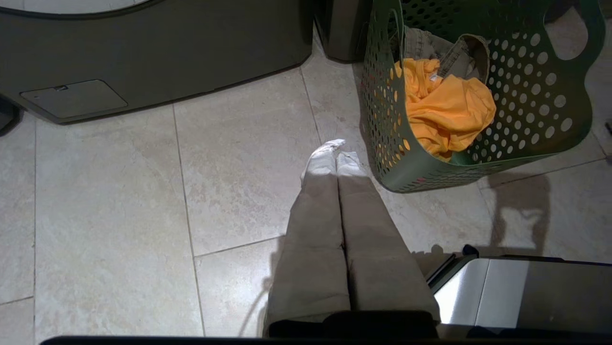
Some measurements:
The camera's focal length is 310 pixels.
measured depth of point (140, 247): 67.1 centimeters
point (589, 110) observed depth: 43.2 centimeters
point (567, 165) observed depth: 73.2 centimeters
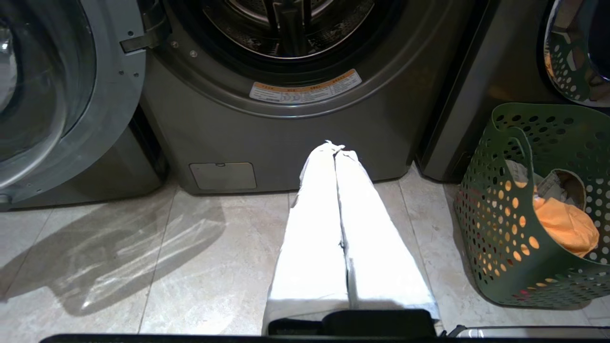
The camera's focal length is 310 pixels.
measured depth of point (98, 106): 50.0 centimeters
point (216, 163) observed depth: 77.8 centimeters
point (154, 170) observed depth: 85.0 centimeters
